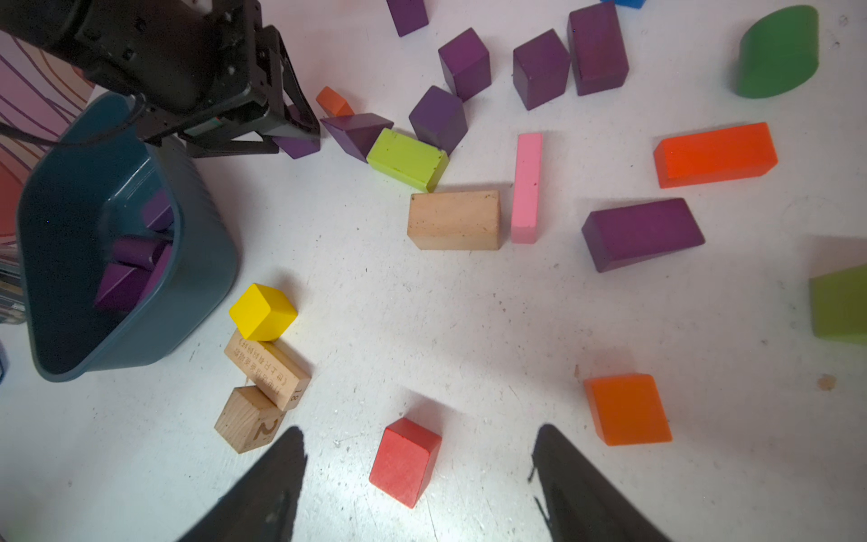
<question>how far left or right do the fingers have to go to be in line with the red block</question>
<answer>It's 0.8 centimetres left.</answer>
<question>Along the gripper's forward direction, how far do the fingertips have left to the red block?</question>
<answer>Estimated 4.8 centimetres.</answer>
